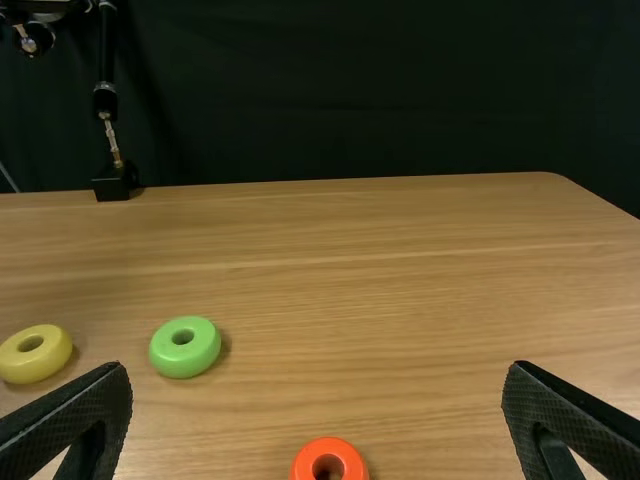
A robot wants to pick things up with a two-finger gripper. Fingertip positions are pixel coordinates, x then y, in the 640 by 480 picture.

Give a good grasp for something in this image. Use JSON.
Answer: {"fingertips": [[136, 369], [233, 338]]}

